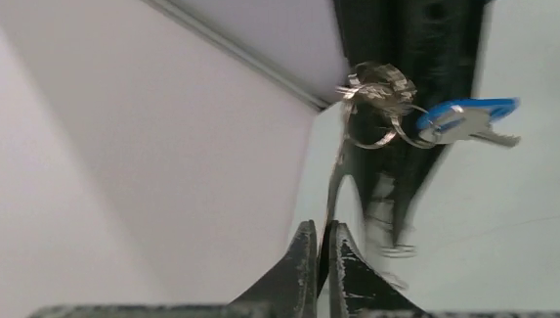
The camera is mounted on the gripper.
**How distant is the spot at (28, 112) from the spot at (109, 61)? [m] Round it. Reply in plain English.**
The distance from the spot at (109, 61) to the spot at (28, 112) is 0.18 metres.

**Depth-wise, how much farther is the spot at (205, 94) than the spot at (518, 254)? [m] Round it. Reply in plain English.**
With the spot at (518, 254) set to zero depth, the spot at (205, 94) sits at 0.50 metres.

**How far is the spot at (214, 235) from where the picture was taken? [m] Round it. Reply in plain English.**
The z-distance from the camera to the spot at (214, 235) is 0.86 metres.

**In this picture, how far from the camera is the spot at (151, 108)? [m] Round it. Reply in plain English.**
The depth of the spot at (151, 108) is 0.88 metres.

